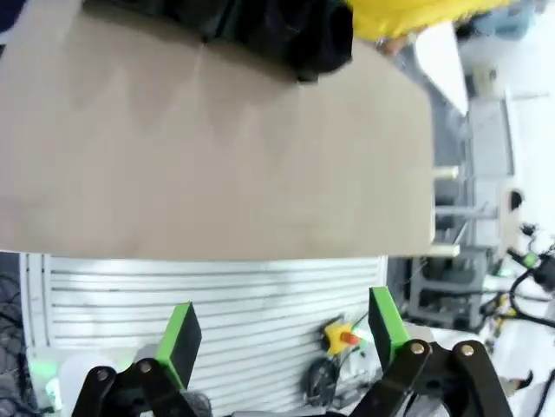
Find out if the shoes near x=286, y=29 is farther than 300 millimeters from the camera
Write 1 for yes and 0 for no.
1
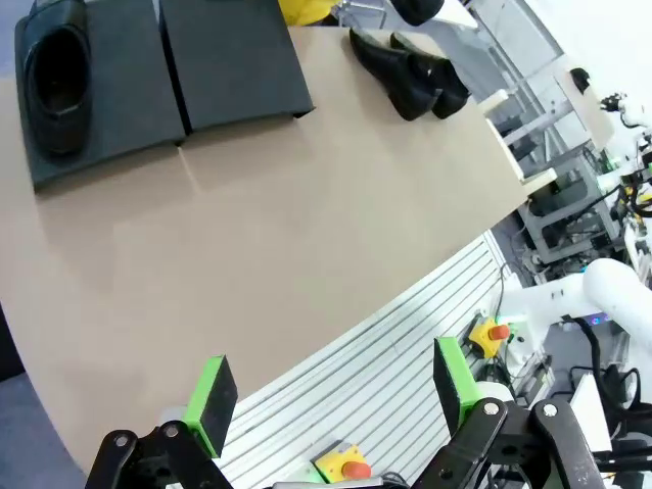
Find out if the stand near x=232, y=60 is farther than 200 millimeters from the camera
Write 1 for yes and 0 for no.
1
